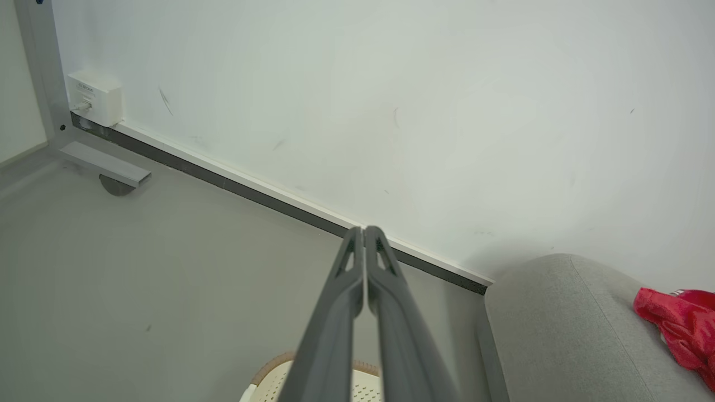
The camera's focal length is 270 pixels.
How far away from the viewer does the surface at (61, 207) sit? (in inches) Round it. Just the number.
20
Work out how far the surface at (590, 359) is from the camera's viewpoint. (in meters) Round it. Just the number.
0.42
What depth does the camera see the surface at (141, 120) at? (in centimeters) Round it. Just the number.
63
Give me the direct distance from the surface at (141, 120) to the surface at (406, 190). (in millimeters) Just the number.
654
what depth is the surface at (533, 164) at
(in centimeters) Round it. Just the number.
59
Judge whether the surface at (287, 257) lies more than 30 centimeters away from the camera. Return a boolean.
true
